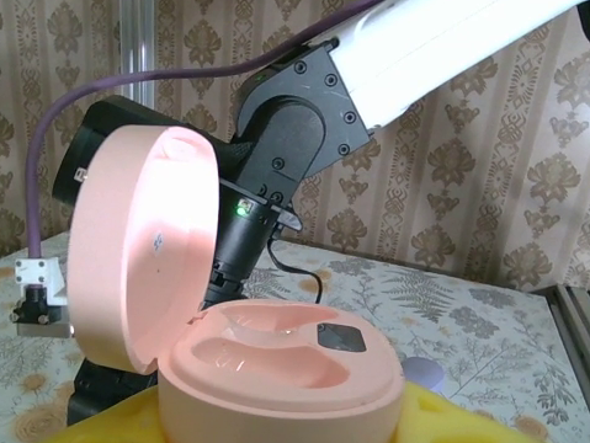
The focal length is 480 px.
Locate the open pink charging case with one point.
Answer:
(285, 373)

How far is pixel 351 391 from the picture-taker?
0.209 feet

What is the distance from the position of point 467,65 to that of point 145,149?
245mm

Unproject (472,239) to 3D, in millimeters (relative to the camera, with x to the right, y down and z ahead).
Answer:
(274, 28, 751)

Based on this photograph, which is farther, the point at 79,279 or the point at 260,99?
the point at 260,99

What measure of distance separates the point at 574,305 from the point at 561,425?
290 mm

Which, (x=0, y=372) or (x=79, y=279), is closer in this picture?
(x=79, y=279)

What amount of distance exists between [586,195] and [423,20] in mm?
554

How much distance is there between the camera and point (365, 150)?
0.76m

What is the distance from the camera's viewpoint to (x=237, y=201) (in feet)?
0.88

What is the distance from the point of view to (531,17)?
0.872 feet

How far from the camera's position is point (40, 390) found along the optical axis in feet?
1.30

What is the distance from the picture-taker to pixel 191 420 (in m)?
0.06

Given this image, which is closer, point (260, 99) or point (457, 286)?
point (260, 99)

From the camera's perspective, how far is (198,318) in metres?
0.09

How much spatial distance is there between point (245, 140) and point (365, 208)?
0.55 m

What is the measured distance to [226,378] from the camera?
0.07 meters

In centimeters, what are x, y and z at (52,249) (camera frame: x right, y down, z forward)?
(-34.5, 3.9, 66.6)
